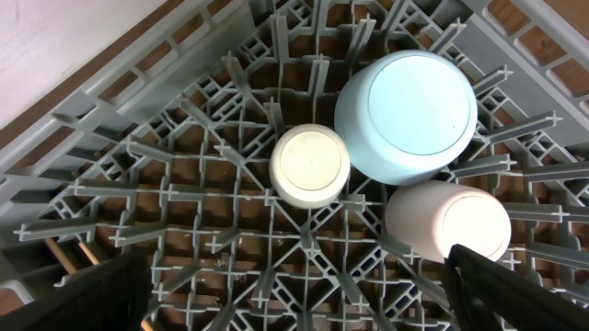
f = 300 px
Would the white cup located at [443, 214] remain out ahead of the end effector after it moves 6 centimeters forward?
a) Yes
b) No
Answer:
a
Should the end effector go left or right so it's aligned with the white cup located at [443, 214]?
a) right
b) left
Answer:
a
